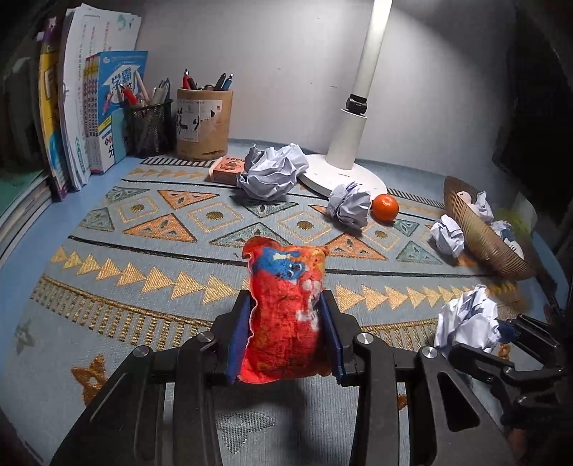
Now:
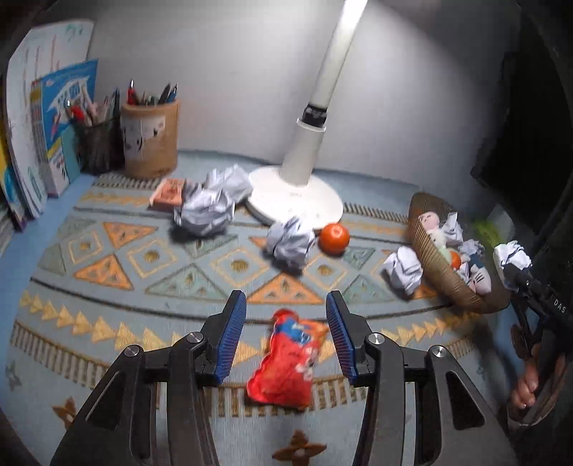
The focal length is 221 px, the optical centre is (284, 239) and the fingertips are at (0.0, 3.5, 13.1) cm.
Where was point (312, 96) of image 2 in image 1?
[354, 87]
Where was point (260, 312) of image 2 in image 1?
[331, 262]
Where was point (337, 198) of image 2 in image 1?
[380, 181]
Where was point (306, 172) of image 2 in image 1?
[352, 157]
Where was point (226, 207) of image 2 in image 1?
[290, 172]
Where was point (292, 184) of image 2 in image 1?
[339, 167]
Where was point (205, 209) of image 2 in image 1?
[271, 172]
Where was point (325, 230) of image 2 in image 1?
[377, 200]
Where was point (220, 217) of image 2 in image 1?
[285, 181]
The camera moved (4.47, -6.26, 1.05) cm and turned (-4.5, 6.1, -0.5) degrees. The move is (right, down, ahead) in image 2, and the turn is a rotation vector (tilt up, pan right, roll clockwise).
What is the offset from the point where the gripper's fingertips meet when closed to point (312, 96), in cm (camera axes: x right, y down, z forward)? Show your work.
Same point in image 1: (354, 87)
Lens distortion: too large to triangulate
Estimated depth ≈ 25.7 cm
Right of the camera ≈ 4.0 cm
Down from the camera ≈ -19.7 cm
Offset = (right, down, depth) - fingertips = (4.0, -19.7, 25.7) - (0.0, 3.5, 13.1) = (4.0, -23.2, 12.6) cm
Between the fingers? no
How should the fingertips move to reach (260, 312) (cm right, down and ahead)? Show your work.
Same point in image 1: (331, 262)
Lens distortion: small
Corrected for the turn = (331, 262) rotated by (4.5, -6.1, 0.5) degrees = (307, 245)
Parallax in y = 245 - 312 = -67 px
Pixels from centre = 245 - 239 = 6 px
Depth = (focal length × move down - pixels from centre × move ahead) / parallax = (221 × (-6.26) - 6 × 1.05) / (-67) = (-1383.46 - 6.3) / (-67) = -1389.76 / (-67) = 20.7 cm
Right of the camera ≈ -2.3 cm
Down from the camera ≈ 7.2 cm
Offset = (right, down, depth) - fingertips = (-2.3, 7.2, 20.7) - (0.0, 3.5, 13.1) = (-2.3, 3.7, 7.6) cm
Between the fingers? no
